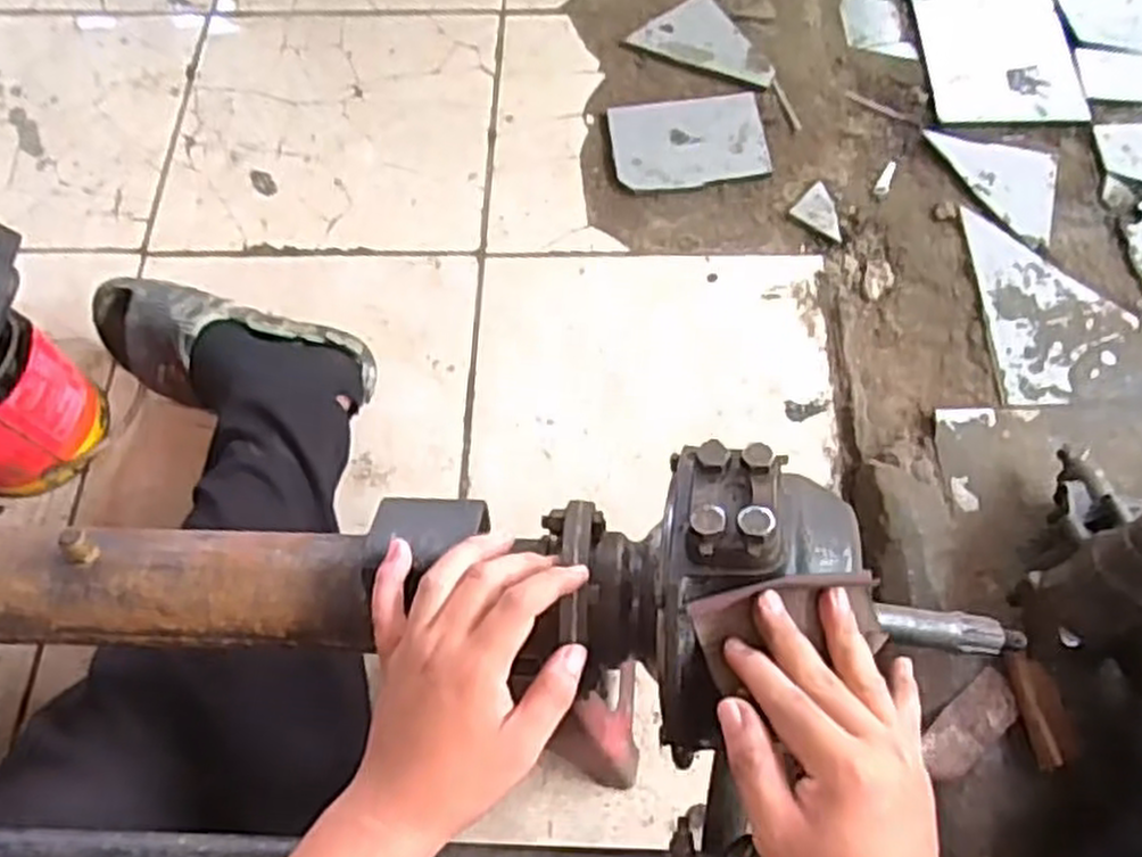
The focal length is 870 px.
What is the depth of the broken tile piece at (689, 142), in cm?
108.5
